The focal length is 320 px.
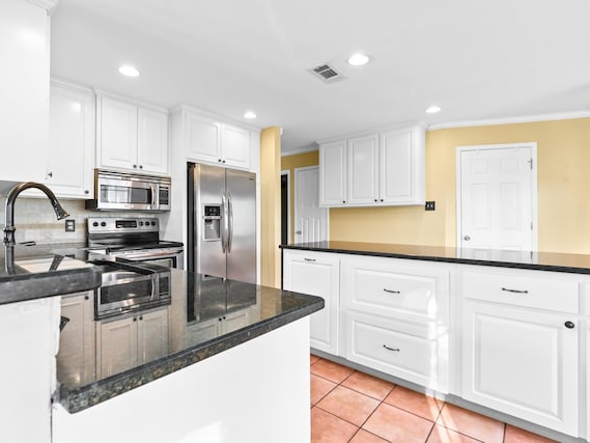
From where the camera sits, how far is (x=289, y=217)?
17.9 feet

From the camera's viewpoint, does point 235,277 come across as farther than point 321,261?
Yes

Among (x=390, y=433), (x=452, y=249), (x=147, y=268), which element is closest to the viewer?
(x=147, y=268)

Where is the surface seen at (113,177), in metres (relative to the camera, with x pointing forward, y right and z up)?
(2.88, -1.66, 0.40)

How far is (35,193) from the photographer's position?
7.97 feet

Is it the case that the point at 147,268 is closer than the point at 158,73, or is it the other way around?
the point at 147,268

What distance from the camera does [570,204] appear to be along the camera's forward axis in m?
3.48

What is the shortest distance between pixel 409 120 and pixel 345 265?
7.35ft

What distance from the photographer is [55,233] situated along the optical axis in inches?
110

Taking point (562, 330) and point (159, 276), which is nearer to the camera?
point (159, 276)

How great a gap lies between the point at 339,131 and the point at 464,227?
6.28 feet

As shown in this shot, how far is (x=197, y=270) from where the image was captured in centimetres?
318

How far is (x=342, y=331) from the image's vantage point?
2.48 m

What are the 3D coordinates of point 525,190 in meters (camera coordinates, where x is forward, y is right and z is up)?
(3.65, 2.55, 0.35)

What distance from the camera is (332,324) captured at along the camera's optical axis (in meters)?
2.53

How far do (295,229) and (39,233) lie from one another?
345 centimetres

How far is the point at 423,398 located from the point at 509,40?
2371mm

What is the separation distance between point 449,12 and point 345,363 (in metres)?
2.41

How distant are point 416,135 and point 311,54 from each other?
6.89 feet

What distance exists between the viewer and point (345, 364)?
251cm

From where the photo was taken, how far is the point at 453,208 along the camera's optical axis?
3906mm

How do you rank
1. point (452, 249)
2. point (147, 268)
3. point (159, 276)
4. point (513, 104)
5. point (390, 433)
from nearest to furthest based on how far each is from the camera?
point (159, 276) → point (147, 268) → point (390, 433) → point (452, 249) → point (513, 104)

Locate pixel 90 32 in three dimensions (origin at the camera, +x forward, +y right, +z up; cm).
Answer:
(193, -125, 116)
